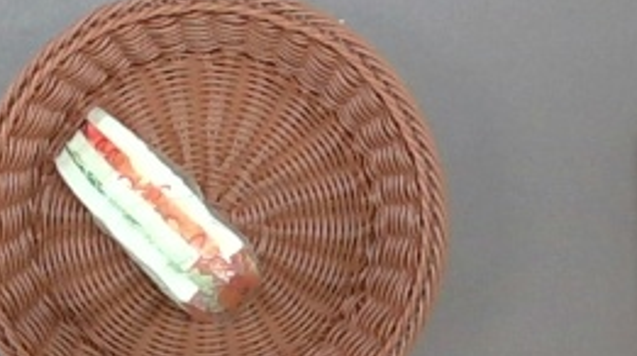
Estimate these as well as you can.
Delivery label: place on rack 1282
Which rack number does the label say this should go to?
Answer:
The label says it should go to rack 1282.
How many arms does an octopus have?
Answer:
An octopus has eight arms.
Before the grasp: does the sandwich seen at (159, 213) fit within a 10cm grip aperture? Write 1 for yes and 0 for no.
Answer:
1
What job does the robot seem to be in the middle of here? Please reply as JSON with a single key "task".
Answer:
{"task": "picking up a sandwich from a basket or placing it in one"}
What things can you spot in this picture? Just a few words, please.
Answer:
a wrapped sandwich, a round wicker basket, a grey surface
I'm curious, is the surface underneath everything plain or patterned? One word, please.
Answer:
Plain
